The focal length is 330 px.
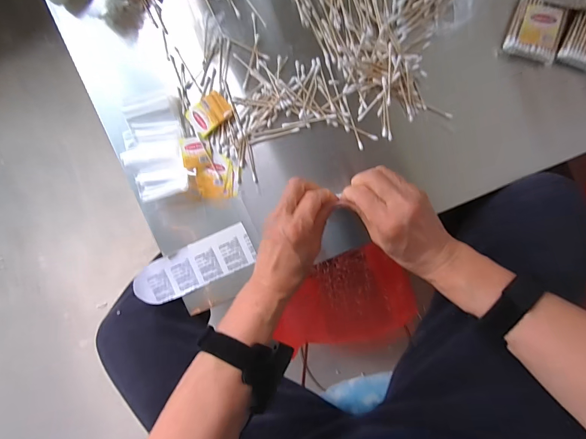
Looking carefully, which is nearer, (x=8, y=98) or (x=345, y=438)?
(x=345, y=438)

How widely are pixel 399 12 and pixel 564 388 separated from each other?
1.365 feet

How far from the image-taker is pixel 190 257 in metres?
0.47

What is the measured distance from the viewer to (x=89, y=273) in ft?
3.26

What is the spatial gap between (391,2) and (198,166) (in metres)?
0.32

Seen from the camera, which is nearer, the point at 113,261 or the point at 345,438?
the point at 345,438

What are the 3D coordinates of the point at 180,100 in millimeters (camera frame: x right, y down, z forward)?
(-157, -165, 450)

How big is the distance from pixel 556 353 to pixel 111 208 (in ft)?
3.47

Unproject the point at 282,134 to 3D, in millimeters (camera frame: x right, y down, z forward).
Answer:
(-15, -116, 445)

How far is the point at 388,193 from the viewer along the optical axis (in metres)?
0.32

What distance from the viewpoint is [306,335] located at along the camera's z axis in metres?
0.83

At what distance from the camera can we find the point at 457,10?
0.37m

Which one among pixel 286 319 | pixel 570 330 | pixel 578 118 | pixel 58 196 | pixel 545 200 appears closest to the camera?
pixel 570 330

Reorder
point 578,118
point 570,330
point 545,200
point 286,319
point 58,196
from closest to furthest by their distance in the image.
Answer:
1. point 570,330
2. point 545,200
3. point 578,118
4. point 286,319
5. point 58,196

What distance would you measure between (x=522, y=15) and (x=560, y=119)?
30.7 cm

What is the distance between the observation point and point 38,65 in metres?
1.04

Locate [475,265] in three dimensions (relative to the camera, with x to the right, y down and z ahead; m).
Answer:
(0.170, 0.043, 0.318)

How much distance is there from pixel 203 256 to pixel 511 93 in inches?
25.98

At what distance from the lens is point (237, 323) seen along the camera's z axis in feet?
1.04

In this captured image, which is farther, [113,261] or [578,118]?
[113,261]

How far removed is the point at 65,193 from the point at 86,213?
0.08m

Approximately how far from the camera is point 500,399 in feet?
1.20

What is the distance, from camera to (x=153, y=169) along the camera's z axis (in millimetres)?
452
